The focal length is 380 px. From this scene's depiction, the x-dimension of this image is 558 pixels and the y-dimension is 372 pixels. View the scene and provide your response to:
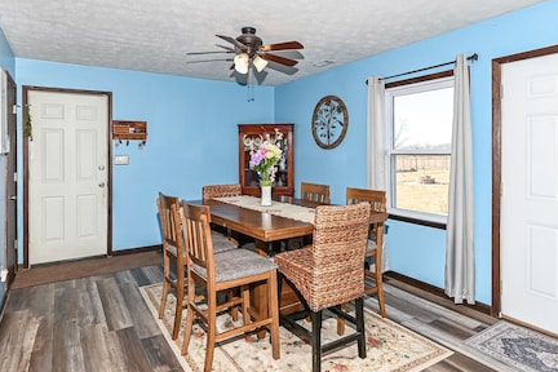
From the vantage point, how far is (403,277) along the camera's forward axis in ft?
13.0

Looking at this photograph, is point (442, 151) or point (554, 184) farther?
point (442, 151)

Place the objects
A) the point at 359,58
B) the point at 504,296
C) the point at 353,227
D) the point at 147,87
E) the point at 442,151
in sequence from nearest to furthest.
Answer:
the point at 353,227
the point at 504,296
the point at 442,151
the point at 359,58
the point at 147,87

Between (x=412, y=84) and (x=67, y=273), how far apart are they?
13.9 feet

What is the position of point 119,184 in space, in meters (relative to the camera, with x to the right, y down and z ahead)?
(-2.05, -0.03, 5.06)

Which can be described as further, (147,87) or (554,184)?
(147,87)

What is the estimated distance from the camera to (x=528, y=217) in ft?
9.53

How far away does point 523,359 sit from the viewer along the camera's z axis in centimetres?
247

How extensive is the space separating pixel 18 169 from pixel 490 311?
4.99m

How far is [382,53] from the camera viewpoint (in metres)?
4.08

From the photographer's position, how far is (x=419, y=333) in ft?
9.34

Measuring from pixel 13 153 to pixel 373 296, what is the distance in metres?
3.92

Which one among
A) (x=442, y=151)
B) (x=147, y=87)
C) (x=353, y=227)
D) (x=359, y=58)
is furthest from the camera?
(x=147, y=87)

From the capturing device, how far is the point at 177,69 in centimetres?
491

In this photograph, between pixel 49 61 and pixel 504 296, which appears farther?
pixel 49 61

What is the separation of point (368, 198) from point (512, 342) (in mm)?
1460

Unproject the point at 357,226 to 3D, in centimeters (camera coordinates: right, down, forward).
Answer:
(50, 25, 242)

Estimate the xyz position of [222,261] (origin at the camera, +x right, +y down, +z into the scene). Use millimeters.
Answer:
(-368, 498, 2603)

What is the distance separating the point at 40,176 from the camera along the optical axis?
4.67 metres

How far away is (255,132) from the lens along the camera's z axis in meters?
5.62

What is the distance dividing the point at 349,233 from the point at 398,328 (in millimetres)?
1065

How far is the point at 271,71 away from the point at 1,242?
343cm

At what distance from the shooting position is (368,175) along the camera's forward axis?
13.7 feet
